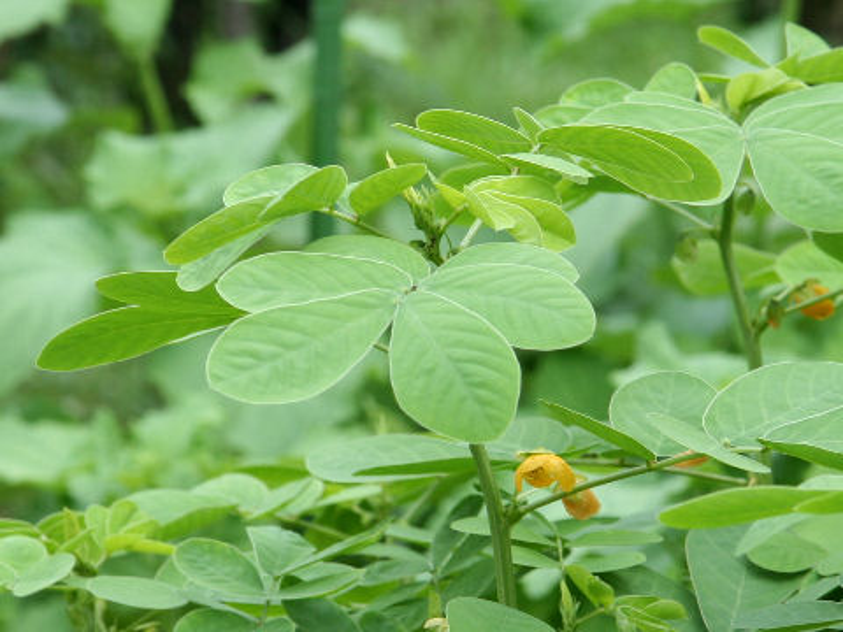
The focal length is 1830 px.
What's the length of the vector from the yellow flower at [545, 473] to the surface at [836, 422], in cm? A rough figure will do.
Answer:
5cm
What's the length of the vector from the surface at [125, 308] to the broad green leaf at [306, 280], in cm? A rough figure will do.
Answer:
5cm
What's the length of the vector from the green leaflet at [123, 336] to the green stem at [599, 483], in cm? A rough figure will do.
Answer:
10cm
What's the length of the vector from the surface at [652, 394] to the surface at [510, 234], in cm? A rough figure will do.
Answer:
5cm
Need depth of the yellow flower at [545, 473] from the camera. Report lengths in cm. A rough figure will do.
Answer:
34cm
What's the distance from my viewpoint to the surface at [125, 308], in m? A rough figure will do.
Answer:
0.35m
